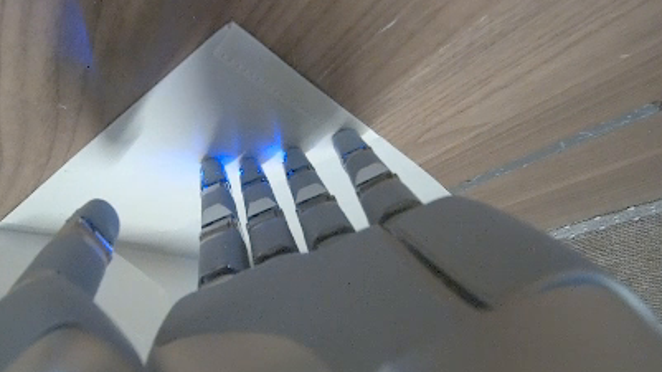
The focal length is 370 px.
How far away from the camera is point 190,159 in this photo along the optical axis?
0.559ft

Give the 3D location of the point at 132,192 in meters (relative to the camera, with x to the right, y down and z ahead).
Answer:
(-0.108, 0.004, 0.184)

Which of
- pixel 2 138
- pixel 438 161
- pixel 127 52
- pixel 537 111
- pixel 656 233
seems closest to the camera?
pixel 127 52

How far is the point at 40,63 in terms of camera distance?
11.1 centimetres

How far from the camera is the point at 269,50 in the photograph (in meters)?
0.133

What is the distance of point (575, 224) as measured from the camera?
51.2 centimetres

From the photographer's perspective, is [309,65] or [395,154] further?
[395,154]

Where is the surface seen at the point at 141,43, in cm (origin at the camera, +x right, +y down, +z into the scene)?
(-6.6, -4.5, 11.5)

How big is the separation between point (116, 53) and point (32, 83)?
1.45 inches

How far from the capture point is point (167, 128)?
14.8 cm

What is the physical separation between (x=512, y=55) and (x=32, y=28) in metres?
0.183

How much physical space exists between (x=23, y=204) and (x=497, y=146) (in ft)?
0.951

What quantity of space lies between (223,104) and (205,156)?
0.037 metres

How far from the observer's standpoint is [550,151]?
28.0 centimetres

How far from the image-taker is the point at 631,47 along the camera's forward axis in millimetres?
185

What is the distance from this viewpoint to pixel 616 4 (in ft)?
0.515

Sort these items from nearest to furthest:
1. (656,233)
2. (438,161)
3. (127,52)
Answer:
(127,52) < (438,161) < (656,233)

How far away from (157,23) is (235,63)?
1.16 inches

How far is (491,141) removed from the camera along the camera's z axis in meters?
0.246

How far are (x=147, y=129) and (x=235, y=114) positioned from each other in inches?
1.53

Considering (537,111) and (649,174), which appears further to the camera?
(649,174)

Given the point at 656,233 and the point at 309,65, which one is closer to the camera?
the point at 309,65

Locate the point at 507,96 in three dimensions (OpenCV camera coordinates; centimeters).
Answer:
(8.3, -4.1, 20.2)
